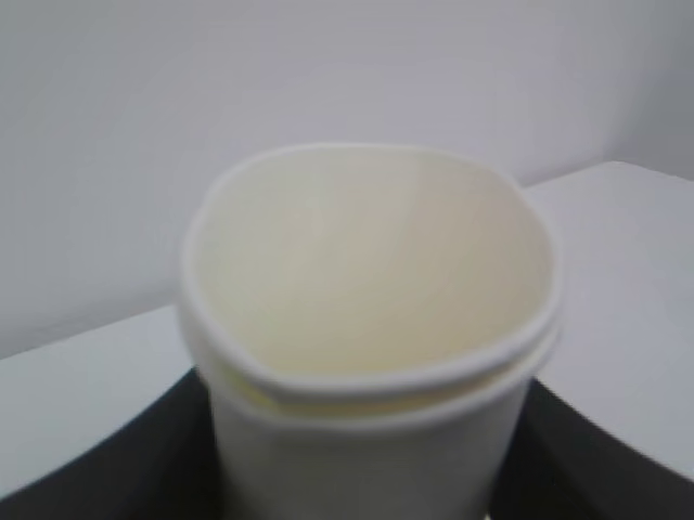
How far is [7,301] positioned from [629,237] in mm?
470

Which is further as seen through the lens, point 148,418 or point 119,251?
point 119,251

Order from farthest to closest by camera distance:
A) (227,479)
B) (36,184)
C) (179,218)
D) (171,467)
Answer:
1. (179,218)
2. (36,184)
3. (227,479)
4. (171,467)

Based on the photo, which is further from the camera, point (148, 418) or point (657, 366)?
point (657, 366)

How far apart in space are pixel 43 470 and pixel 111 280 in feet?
0.398

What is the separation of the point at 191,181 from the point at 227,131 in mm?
36

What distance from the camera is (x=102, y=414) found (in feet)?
0.819

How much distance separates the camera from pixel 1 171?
0.254 meters

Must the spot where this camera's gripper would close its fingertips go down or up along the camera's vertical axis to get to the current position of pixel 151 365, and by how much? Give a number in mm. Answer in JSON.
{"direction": "down", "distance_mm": 33}

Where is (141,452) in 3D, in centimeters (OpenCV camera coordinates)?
(-2.9, 3.0, 7.7)

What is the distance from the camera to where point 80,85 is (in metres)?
0.255

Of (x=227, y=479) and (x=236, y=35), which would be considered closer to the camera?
(x=227, y=479)

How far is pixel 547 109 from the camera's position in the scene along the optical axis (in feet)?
1.655

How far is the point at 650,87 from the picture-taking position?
23.94 inches

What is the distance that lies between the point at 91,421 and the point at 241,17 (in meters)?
0.213

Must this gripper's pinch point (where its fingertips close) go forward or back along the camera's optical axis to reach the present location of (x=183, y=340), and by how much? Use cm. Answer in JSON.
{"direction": "forward", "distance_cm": 17.6}

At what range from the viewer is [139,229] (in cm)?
31.3

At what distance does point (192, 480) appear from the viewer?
8.5 cm

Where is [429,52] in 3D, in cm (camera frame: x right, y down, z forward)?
(5.8, -13.3, 37.6)

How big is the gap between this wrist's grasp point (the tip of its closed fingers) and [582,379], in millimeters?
221

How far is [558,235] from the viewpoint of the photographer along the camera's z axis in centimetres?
45.6

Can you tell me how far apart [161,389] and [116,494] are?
215 mm

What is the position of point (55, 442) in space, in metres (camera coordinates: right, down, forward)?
(-0.126, 0.087, 0.233)

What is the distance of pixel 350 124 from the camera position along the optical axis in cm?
36.7

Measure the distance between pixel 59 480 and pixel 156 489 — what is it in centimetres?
1.3

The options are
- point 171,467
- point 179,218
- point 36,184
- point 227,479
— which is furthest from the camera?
point 179,218

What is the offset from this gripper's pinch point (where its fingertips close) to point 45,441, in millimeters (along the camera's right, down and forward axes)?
(-133, 55, 113)
